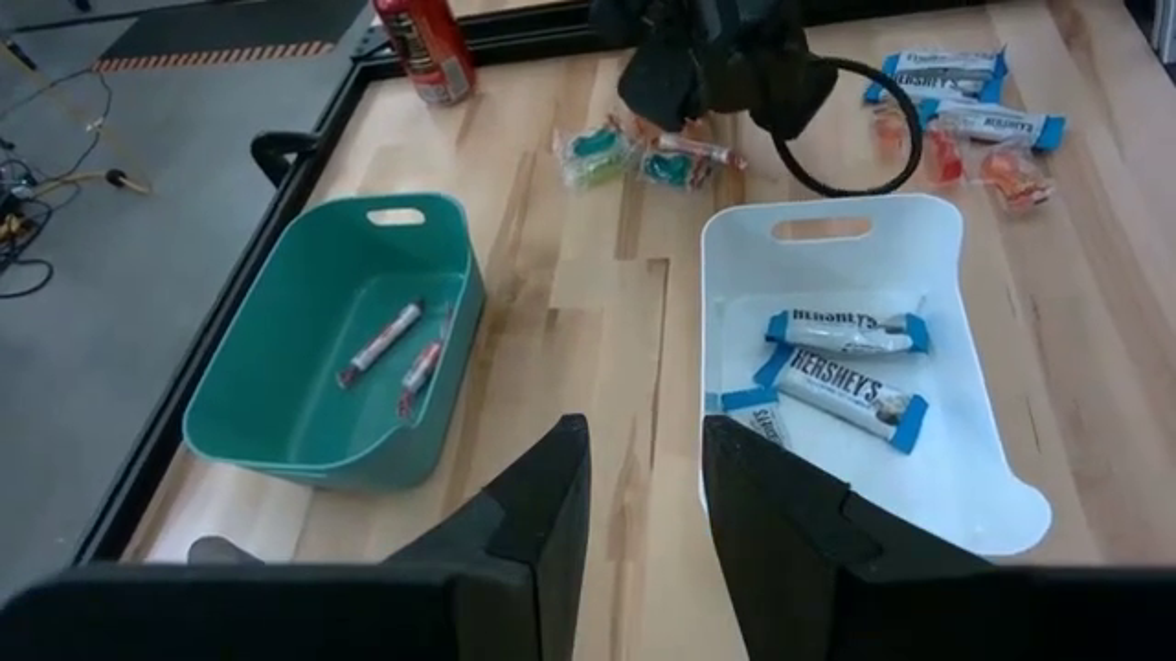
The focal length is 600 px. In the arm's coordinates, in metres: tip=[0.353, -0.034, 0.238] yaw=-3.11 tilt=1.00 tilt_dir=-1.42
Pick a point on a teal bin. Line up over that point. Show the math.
Teal bin: pixel (276, 421)
Where the gripper would land: (702, 652)
Error right in the image ≈ -0.274 m
Error up in the image ≈ 0.148 m
Image right, in the arm's axes = (cos(yaw), sin(yaw)) = (cos(-3.11), sin(-3.11)) = (-1.000, -0.032)
Image up, in the arm's axes = (-sin(yaw), cos(yaw)) = (0.032, -1.000)
Move = error right × image right + error up × image up = -0.274 × (-1.000, -0.032) + 0.148 × (0.032, -1.000) = (0.279, -0.139) m
Target = tip + move = (0.353, -0.034) + (0.279, -0.139) = (0.632, -0.173) m
Distance to move = √(0.279² + (-0.139)²) = 0.312 m
Lined up before the move (within 0.02 m)? 0.312 ≥ 0.02, so no
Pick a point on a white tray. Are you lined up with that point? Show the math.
White tray: pixel (884, 272)
Where the gripper would land: (702, 652)
Error right in the image ≈ 0.136 m
Error up in the image ≈ 0.203 m
Image right, in the arm's axes = (cos(yaw), sin(yaw)) = (cos(-3.11), sin(-3.11)) = (-1.000, -0.032)
Image up, in the arm's axes = (-sin(yaw), cos(yaw)) = (0.032, -1.000)
Move = error right × image right + error up × image up = 0.136 × (-1.000, -0.032) + 0.203 × (0.032, -1.000) = (-0.130, -0.207) m
Target = tip + move = (0.353, -0.034) + (-0.130, -0.207) = (0.223, -0.241) m
Distance to move = √((-0.130)² + (-0.207)²) = 0.244 m
Lined up (within 0.02 m)? 0.244 ≥ 0.02, so no
